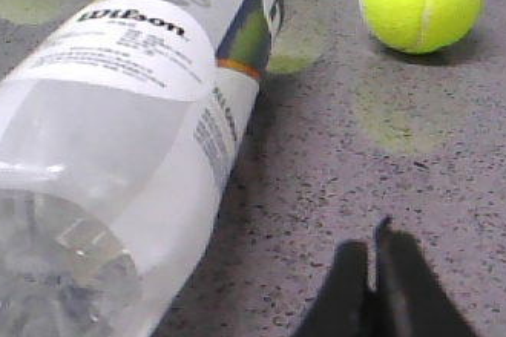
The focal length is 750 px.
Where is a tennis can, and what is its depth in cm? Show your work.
Location: (123, 152)
Edge pixels: (4, 78), (215, 218)
Apparent size = √((215 - 4)² + (218 - 78)²) = 253 px
Actual size ≈ 6.9 cm
Distance = focal length · actual size / apparent size = 750 · 6.9 / 253 = 20.5 cm
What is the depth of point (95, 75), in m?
0.210
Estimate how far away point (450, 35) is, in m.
0.407
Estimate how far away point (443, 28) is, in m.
0.401
